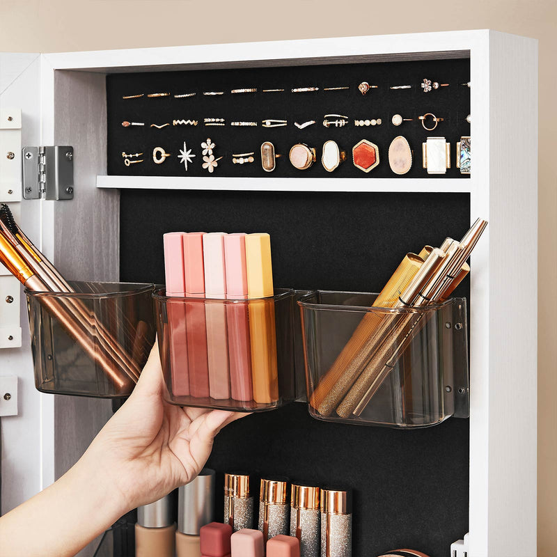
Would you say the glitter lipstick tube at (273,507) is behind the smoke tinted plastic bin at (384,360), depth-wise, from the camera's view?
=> Yes.
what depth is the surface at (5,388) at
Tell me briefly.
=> 898 millimeters or so.
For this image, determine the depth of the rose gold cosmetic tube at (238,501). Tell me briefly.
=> 890 millimeters from the camera.
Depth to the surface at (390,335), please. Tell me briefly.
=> Depth: 748 millimeters.
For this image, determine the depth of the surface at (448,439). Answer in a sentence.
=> That's 845 millimeters.
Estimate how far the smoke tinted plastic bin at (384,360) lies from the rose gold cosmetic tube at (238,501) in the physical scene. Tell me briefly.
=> Best guess: 209 millimeters.
